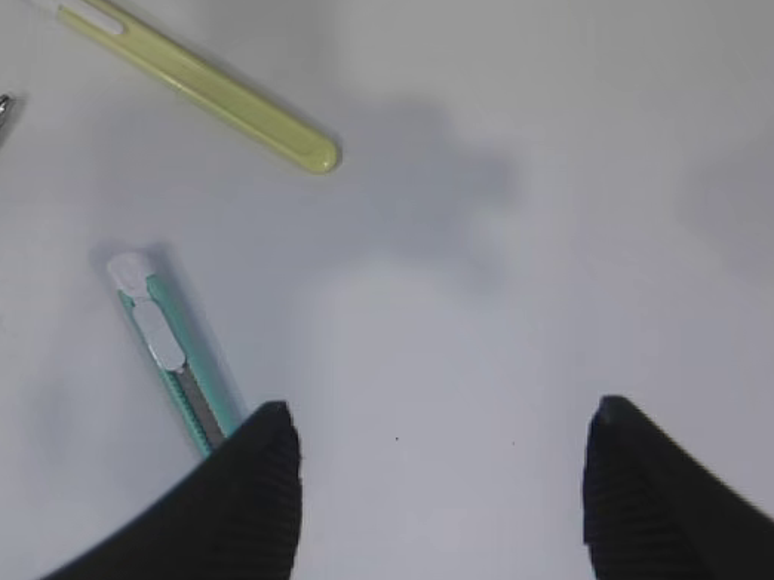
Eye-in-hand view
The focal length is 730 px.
Query: Camera view: the teal utility knife left or right of the gripper?
Result: left
Query: Moving forward 0.35m along where it's aimed, does the hand stay short of the teal utility knife?
Result: no
